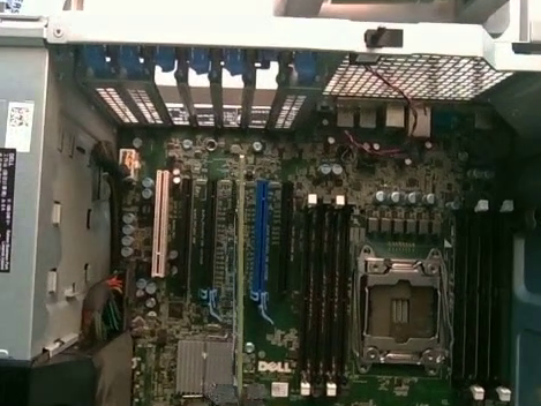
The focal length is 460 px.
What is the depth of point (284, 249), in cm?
36.8
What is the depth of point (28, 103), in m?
0.235
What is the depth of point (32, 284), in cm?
23.1
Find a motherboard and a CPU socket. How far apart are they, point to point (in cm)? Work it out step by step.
Motherboard: pixel (320, 263), depth ≈ 37.0 cm
CPU socket: pixel (399, 324), depth ≈ 36.6 cm
Difference across the image ≈ 8.1 cm
Depth difference = 37.0 - 36.6 = 0.4 cm
Straight-line distance = √(difference across the image² + depth difference²) = √(8.1² + 0.4²) = 8.1 cm
